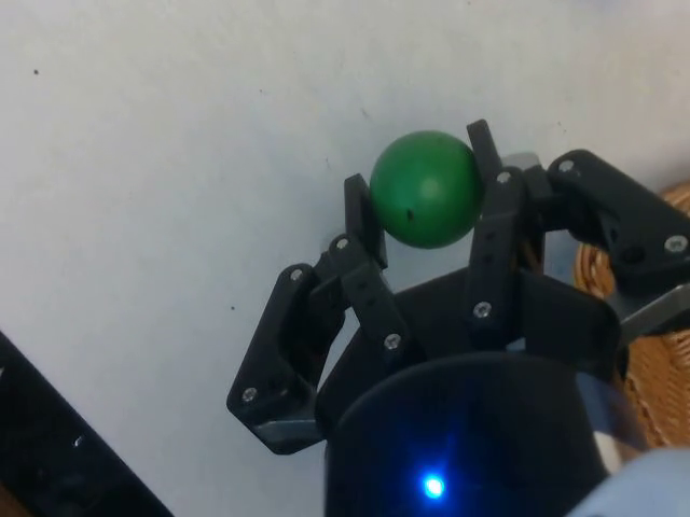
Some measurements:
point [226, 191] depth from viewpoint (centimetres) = 40.0
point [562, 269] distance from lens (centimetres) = 39.6
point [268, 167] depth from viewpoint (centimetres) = 38.8
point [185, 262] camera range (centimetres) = 43.3
